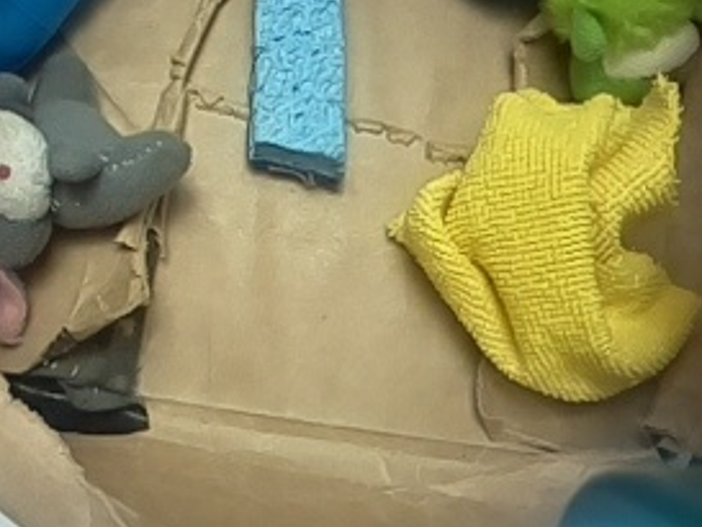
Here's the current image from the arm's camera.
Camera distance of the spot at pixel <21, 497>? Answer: 12.9 cm
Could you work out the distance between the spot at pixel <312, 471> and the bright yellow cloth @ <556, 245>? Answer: 9.4 cm
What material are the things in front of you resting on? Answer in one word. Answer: Cardboard
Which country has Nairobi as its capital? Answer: Kenya
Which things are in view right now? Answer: A yellow cloth, a blue block, a grey soft toy, a fuzzy green object, some cardboard and parts of blue objects at the edges.
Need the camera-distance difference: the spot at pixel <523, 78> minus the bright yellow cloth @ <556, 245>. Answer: 4.6 cm
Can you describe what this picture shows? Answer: It looks down at worn brown cardboard with a textured blue block, a crumpled yellow cloth, a grey soft toy and part of a fuzzy green object on it.
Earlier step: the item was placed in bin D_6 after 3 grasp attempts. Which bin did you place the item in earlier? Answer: Bin D_6
